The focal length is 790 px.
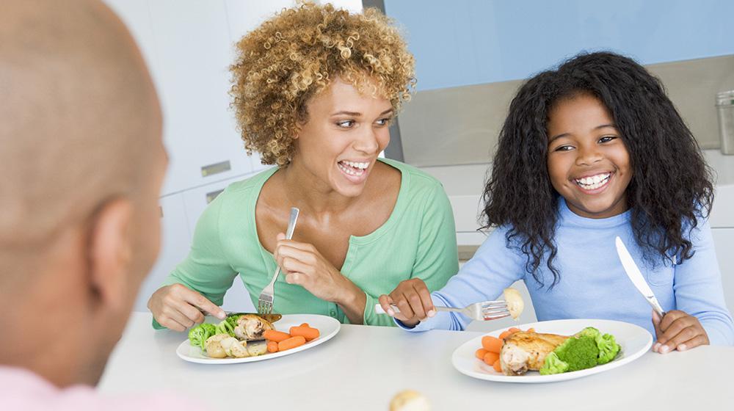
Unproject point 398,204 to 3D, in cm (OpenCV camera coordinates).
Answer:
(7, 0, 175)

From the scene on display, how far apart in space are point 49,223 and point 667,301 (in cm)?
148

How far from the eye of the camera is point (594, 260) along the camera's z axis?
5.27 feet

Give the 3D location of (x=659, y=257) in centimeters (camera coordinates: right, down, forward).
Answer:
(57, 10, 155)

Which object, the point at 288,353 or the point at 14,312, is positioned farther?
the point at 288,353

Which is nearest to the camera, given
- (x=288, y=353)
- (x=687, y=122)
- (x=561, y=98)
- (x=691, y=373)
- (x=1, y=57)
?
(x=1, y=57)

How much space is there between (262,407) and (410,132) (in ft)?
7.55

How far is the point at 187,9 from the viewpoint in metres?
3.37

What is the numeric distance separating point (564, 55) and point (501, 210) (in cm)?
131

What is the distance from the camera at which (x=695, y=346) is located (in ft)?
3.62

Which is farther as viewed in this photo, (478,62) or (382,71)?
(478,62)

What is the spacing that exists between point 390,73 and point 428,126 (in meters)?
1.62

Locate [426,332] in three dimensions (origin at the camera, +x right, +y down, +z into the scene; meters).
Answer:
(0.10, 0.22, 1.36)

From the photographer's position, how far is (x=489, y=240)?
67.1 inches

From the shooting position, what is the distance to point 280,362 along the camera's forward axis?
1.30m

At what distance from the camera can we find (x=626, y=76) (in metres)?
1.55

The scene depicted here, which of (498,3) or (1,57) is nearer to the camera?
(1,57)

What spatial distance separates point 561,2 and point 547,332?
1.81m

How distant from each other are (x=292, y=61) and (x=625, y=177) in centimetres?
71

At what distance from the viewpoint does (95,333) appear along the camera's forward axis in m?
0.27

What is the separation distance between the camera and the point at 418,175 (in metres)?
1.80

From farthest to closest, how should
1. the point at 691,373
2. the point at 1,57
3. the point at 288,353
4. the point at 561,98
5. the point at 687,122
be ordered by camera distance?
the point at 687,122
the point at 561,98
the point at 288,353
the point at 691,373
the point at 1,57

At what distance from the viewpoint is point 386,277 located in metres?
1.73
